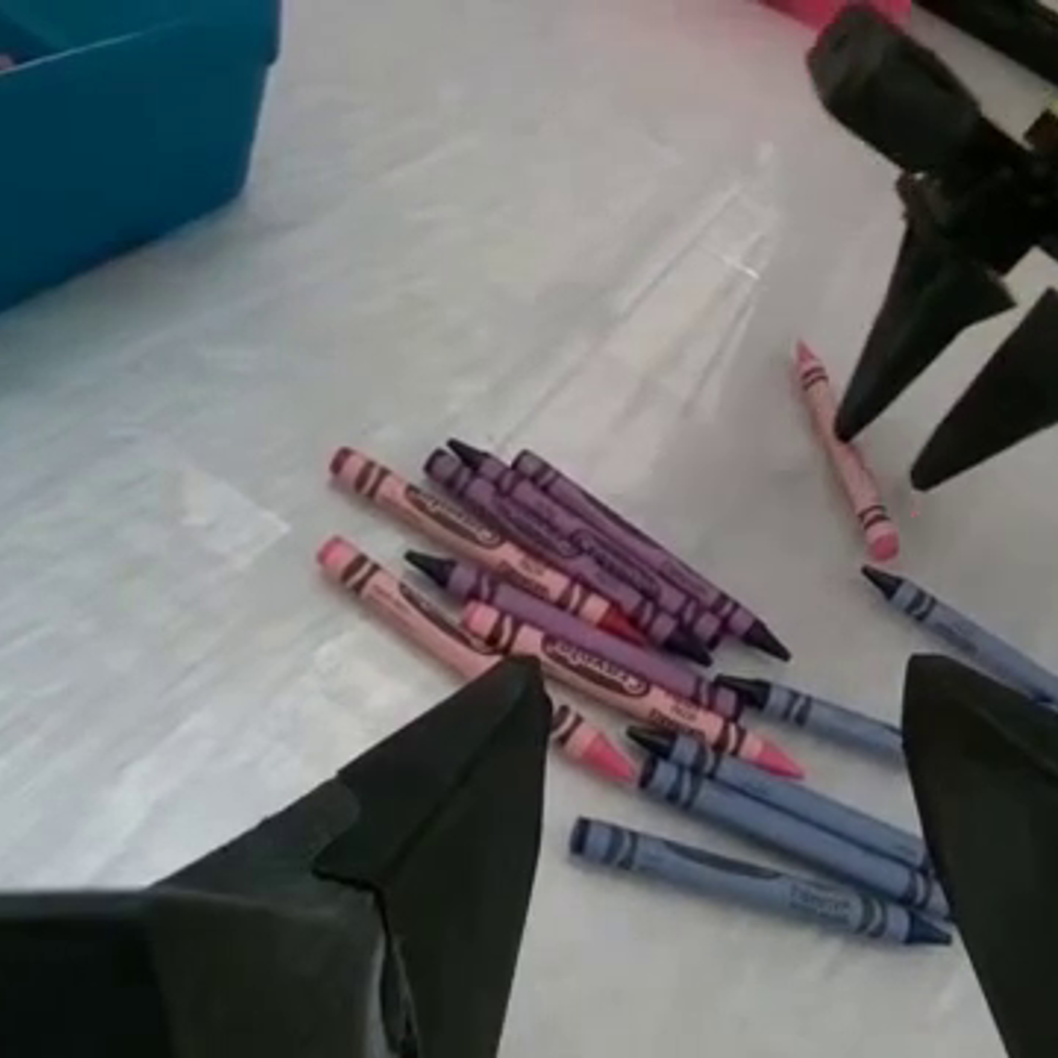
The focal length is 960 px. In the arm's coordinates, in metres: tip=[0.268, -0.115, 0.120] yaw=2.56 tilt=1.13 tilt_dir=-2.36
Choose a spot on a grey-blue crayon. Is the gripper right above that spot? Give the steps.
Grey-blue crayon: at (692, 792)
Going straight down, the gripper lands at: (467, 985)
Error right in the picture: about 0.043 m
Error up in the picture: about 0.044 m
Picture right, in the arm's axes = (cos(yaw), sin(yaw)) = (cos(2.56), sin(2.56)) = (-0.836, 0.549)
Picture up, in the arm's axes = (-sin(yaw), cos(yaw)) = (-0.549, -0.836)
Move = error right * picture right + error up * picture up = 0.043 * (-0.836, 0.549) + 0.044 * (-0.549, -0.836) = (-0.060, -0.013) m
Goal = tip + move = (0.268, -0.115) + (-0.060, -0.013) = (0.208, -0.128) m
Distance to move = sqrt((-0.060)^2 + (-0.013)^2) = 0.061 m
Lined up (within 0.02 m)? 0.061 >= 0.02, so no
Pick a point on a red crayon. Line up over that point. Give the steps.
Red crayon: at (436, 515)
Going straight down, the gripper lands at: (467, 985)
Error right in the picture: about -0.024 m
Error up in the picture: about 0.107 m
Picture right, in the arm's axes = (cos(yaw), sin(yaw)) = (cos(2.56), sin(2.56)) = (-0.836, 0.549)
Picture up, in the arm's axes = (-sin(yaw), cos(yaw)) = (-0.549, -0.836)
Move = error right * picture right + error up * picture up = -0.024 * (-0.836, 0.549) + 0.107 * (-0.549, -0.836) = (-0.039, -0.103) m
Goal = tip + move = (0.268, -0.115) + (-0.039, -0.103) = (0.229, -0.218) m
Distance to move = sqrt((-0.039)^2 + (-0.103)^2) = 0.110 m
Lined up to begin with (within 0.02 m)? 0.110 >= 0.02, so no
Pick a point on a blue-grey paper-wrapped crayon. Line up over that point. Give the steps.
Blue-grey paper-wrapped crayon: at (800, 897)
Going straight down, the gripper lands at: (467, 985)
Error right in the picture: about 0.069 m
Error up in the picture: about 0.024 m
Picture right, in the arm's axes = (cos(yaw), sin(yaw)) = (cos(2.56), sin(2.56)) = (-0.836, 0.549)
Picture up, in the arm's axes = (-sin(yaw), cos(yaw)) = (-0.549, -0.836)
Move = error right * picture right + error up * picture up = 0.069 * (-0.836, 0.549) + 0.024 * (-0.549, -0.836) = (-0.071, 0.018) m
Goal = tip + move = (0.268, -0.115) + (-0.071, 0.018) = (0.197, -0.097) m
Distance to move = sqrt((-0.071)^2 + 0.018^2) = 0.073 m
Lined up to begin with (within 0.02 m)? 0.073 >= 0.02, so no
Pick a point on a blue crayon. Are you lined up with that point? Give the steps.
Blue crayon: at (927, 603)
Going straight down, the gripper lands at: (467, 985)
Error right in the picture: about 0.119 m
Error up in the picture: about 0.115 m
Picture right, in the arm's axes = (cos(yaw), sin(yaw)) = (cos(2.56), sin(2.56)) = (-0.836, 0.549)
Picture up, in the arm's axes = (-sin(yaw), cos(yaw)) = (-0.549, -0.836)
Move = error right * picture right + error up * picture up = 0.119 * (-0.836, 0.549) + 0.115 * (-0.549, -0.836) = (-0.163, -0.031) m
Goal = tip + move = (0.268, -0.115) + (-0.163, -0.031) = (0.105, -0.146) m
Distance to move = sqrt((-0.163)^2 + (-0.031)^2) = 0.166 m
Lined up (within 0.02 m)? 0.166 >= 0.02, so no
